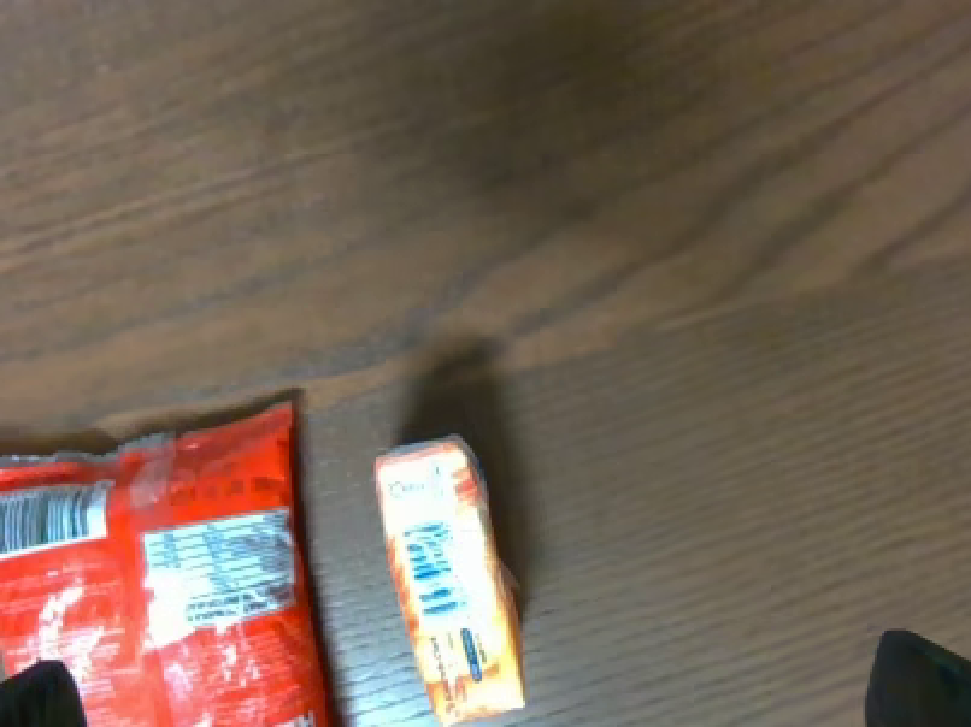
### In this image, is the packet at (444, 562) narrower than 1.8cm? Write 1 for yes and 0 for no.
0

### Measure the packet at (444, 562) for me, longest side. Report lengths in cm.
7.6cm

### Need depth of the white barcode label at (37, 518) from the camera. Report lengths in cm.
23.5cm

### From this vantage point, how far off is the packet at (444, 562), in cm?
20.8cm

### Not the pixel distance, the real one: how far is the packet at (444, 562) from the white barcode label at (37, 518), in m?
0.127m

